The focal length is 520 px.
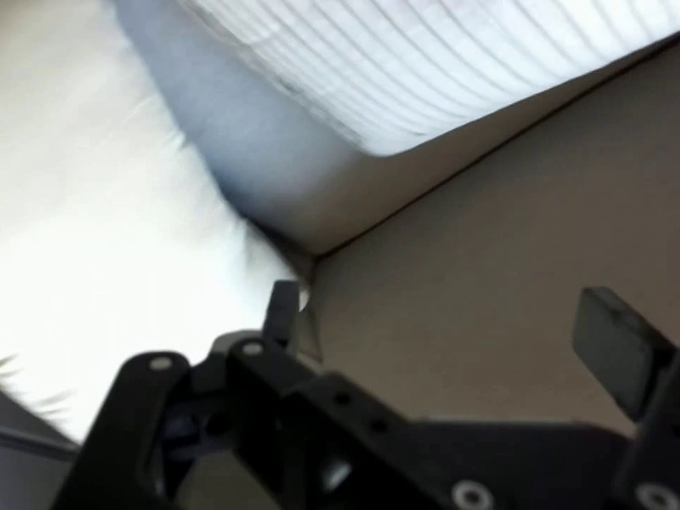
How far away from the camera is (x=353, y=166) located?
21.96 inches

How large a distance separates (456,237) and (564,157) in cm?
12.5

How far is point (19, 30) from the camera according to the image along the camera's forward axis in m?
0.32

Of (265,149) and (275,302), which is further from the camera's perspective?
(265,149)

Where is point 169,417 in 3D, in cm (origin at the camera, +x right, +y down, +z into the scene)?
(-3.2, 3.1, 9.9)

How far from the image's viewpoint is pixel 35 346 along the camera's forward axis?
0.37 m

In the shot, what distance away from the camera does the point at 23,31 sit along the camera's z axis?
0.32 m

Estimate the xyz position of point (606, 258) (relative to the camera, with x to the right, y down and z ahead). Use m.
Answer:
(0.221, 0.003, 0.436)

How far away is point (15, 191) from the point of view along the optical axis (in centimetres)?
33.0

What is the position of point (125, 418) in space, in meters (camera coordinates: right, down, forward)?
(-0.038, 0.029, 0.091)

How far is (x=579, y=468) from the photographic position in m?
0.09

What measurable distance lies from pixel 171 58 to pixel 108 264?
187 mm

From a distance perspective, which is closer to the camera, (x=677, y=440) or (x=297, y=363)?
(x=677, y=440)

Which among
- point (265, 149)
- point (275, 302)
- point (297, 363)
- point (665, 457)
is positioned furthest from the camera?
point (265, 149)

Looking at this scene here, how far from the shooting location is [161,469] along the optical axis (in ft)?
0.29

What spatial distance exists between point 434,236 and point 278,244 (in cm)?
19.9

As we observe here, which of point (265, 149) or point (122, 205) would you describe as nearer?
point (122, 205)

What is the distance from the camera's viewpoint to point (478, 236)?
518 millimetres

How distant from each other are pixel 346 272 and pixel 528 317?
0.23 meters

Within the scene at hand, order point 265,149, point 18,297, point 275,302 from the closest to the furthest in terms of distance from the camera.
point 275,302
point 18,297
point 265,149

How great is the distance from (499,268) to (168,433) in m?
0.43

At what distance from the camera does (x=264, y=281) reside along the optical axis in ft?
1.57

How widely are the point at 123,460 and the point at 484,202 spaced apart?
1.597 feet
